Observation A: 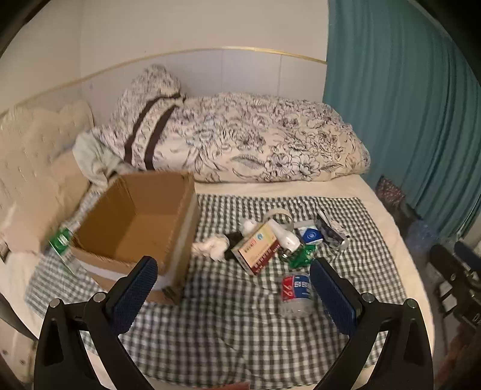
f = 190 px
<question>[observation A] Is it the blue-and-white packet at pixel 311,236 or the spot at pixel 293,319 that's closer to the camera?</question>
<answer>spot at pixel 293,319</answer>
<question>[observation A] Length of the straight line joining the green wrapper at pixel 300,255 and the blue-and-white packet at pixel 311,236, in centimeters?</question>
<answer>7.8</answer>
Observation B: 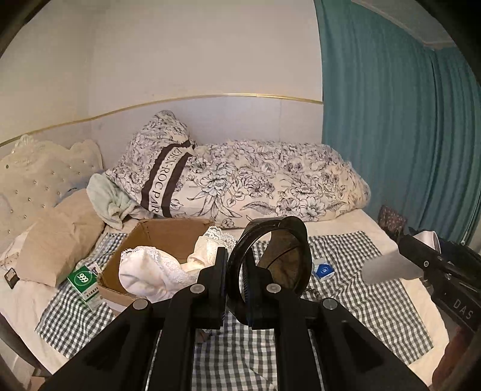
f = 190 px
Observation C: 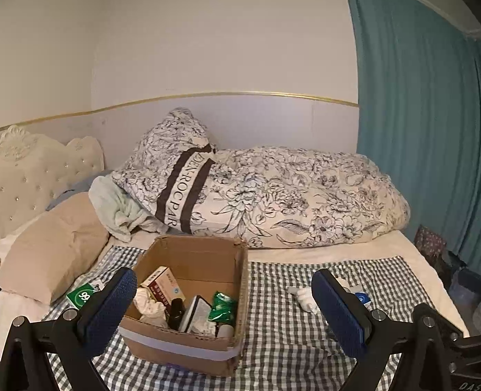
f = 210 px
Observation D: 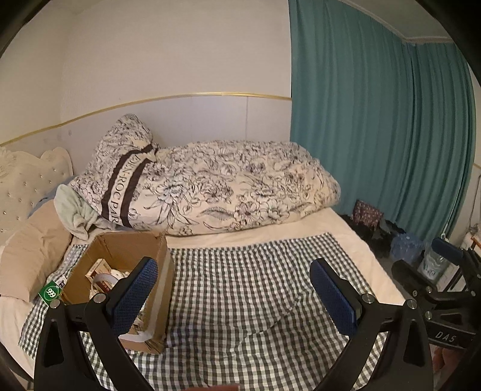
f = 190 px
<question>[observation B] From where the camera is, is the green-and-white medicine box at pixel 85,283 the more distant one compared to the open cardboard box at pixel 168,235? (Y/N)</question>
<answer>N</answer>
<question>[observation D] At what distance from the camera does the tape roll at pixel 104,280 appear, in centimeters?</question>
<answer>37.4</answer>
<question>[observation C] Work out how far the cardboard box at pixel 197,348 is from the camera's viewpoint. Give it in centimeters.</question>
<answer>25.1</answer>
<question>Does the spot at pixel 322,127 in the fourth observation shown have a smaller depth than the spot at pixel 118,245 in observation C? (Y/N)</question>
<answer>N</answer>
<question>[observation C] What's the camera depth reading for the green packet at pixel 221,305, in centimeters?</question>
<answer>43.9</answer>
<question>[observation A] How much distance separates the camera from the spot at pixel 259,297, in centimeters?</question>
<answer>34.9</answer>
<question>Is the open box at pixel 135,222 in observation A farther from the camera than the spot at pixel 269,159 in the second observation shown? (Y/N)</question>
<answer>N</answer>
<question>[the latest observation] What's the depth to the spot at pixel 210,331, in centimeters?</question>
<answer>35.1</answer>
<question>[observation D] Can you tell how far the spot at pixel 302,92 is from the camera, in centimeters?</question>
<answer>115.7</answer>
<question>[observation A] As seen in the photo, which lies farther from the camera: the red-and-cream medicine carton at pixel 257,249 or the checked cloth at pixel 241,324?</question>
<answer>red-and-cream medicine carton</answer>
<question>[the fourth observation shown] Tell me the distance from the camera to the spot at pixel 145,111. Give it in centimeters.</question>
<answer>114.1</answer>
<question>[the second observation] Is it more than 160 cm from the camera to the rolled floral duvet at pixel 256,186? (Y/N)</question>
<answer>N</answer>
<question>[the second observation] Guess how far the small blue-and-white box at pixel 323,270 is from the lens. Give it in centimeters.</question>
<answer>46.9</answer>
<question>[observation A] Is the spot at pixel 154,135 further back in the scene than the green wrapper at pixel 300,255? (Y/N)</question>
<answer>Y</answer>
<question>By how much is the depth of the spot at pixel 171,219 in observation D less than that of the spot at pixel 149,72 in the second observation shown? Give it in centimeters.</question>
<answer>46.4</answer>
